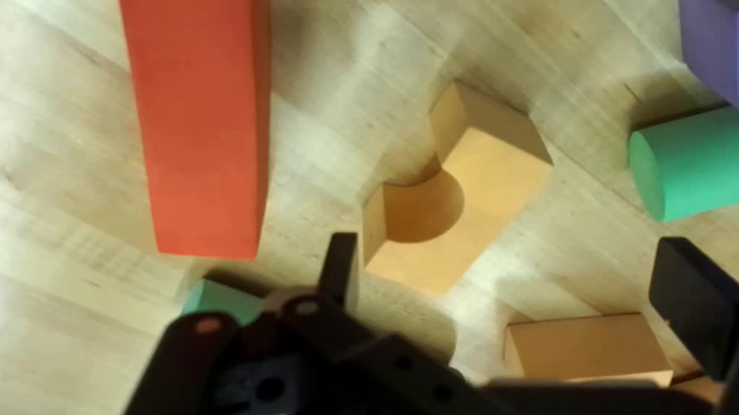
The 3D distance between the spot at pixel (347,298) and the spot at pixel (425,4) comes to 11.5 centimeters.
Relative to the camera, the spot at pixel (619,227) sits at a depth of 25.9 centimeters.
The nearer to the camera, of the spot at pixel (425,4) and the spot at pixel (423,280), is the spot at pixel (425,4).
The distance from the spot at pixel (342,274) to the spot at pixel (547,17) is 12.7 centimeters.
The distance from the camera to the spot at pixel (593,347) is 28.0 centimeters.
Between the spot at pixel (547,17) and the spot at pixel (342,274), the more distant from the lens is the spot at pixel (547,17).
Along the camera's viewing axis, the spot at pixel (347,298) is 12.6 centimeters out.
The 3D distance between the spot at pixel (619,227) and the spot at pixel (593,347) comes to 6.8 centimeters.
